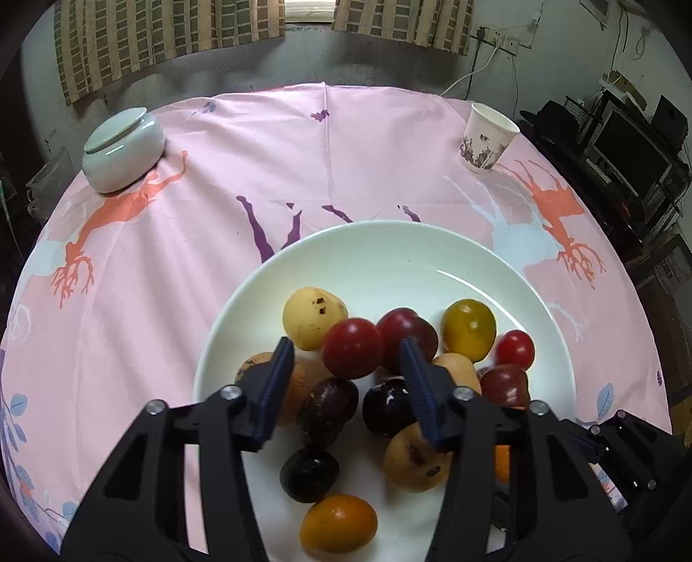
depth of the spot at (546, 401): 14.2 centimetres
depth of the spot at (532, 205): 27.9 centimetres
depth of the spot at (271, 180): 26.3 centimetres
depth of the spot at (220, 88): 70.8 centimetres
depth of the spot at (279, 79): 73.6 centimetres
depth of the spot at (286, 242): 21.7 centimetres
